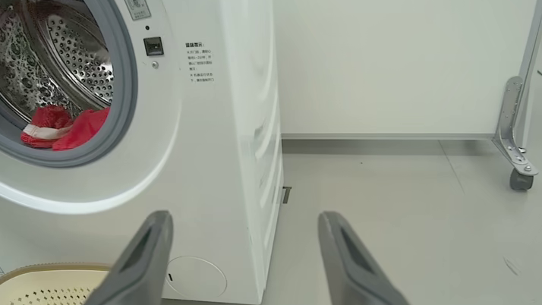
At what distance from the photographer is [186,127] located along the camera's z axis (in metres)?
0.483

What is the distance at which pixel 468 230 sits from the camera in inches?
30.78

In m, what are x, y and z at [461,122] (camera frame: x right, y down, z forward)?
(0.491, -0.073, 1.047)

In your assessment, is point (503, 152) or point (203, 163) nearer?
point (203, 163)

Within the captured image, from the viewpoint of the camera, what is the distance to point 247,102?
50.9 centimetres

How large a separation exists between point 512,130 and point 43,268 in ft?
3.655

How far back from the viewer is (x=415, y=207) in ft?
2.868

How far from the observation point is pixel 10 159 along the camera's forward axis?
549mm

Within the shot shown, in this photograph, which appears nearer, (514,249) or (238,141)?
(238,141)

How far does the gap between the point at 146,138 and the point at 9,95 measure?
29.9 cm

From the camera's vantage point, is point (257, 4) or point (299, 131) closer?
point (257, 4)

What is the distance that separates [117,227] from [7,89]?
30.9 cm

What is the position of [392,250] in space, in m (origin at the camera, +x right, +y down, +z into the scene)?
(0.238, 0.194, 0.741)

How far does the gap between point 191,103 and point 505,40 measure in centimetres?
83.5

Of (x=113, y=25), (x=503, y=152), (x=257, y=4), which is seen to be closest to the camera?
(x=113, y=25)

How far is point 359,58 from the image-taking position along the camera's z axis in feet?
3.348

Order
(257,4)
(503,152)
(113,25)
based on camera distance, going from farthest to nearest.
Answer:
(503,152) → (257,4) → (113,25)

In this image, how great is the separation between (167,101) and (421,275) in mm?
531

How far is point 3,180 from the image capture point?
563mm

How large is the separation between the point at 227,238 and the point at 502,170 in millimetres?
779

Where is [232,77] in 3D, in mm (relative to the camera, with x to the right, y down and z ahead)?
(-47, -87, 457)

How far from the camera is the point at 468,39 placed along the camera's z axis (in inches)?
38.41

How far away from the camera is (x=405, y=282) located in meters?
0.657
